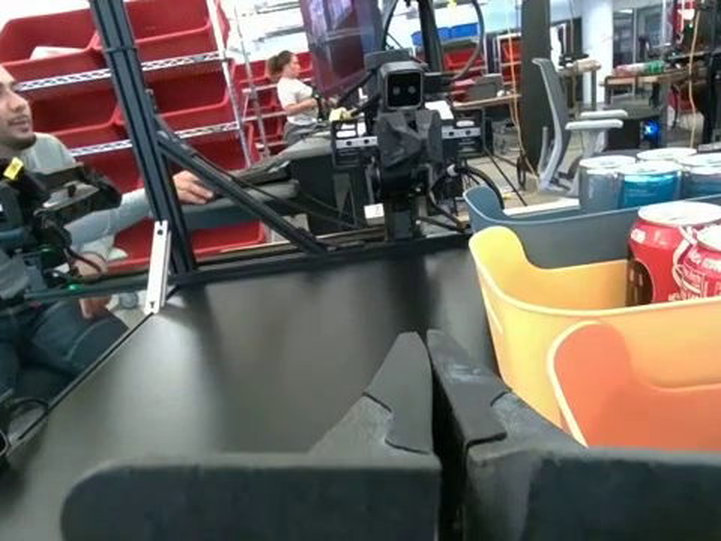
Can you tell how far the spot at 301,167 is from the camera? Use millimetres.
The spot at 301,167 sits about 1147mm away.
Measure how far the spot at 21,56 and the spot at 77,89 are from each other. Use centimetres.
About 39.0cm, straight-line.
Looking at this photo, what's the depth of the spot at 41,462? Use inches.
Approximately 15.8in.
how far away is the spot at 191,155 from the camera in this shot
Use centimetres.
Maybe 74.9cm.
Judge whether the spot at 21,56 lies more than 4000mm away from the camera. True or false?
false
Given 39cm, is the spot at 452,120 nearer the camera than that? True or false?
false
